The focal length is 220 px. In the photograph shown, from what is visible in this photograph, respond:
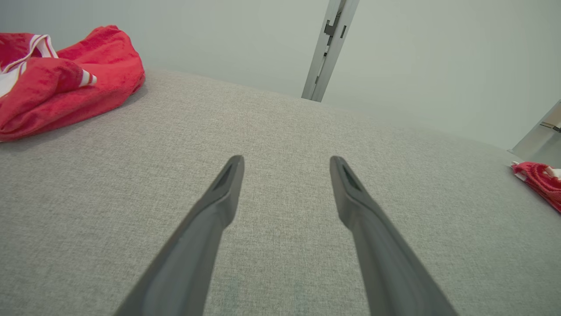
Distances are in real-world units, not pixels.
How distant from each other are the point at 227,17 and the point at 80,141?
54.4 cm

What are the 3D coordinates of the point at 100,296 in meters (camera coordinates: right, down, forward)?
(-0.116, 0.094, 0.128)

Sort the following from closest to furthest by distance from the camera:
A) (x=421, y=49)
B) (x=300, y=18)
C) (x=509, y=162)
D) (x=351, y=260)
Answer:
(x=351, y=260) < (x=509, y=162) < (x=300, y=18) < (x=421, y=49)

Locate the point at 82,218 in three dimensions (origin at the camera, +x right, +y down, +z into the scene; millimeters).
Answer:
(-154, 53, 158)

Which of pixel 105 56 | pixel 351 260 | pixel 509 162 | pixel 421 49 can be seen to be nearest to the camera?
pixel 351 260

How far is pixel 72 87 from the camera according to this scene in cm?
21.4

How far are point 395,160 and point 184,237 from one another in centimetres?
31.7

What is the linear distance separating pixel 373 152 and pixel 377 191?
0.269ft

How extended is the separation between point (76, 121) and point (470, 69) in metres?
1.03

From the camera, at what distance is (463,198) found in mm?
280

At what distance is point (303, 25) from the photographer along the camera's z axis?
620mm

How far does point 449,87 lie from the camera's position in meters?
0.74

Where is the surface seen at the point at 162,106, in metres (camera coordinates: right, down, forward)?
(-0.162, -0.060, 0.289)

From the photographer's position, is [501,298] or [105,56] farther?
[105,56]

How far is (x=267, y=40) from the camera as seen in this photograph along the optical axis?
0.64 meters

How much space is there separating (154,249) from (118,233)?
0.103 feet

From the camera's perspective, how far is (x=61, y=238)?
0.14 meters

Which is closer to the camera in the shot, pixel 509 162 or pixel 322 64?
pixel 509 162

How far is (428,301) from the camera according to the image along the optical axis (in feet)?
0.16

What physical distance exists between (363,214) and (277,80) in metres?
0.69

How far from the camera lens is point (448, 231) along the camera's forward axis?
0.23m

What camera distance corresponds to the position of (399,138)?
1.249ft

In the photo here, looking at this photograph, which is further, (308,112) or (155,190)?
(308,112)
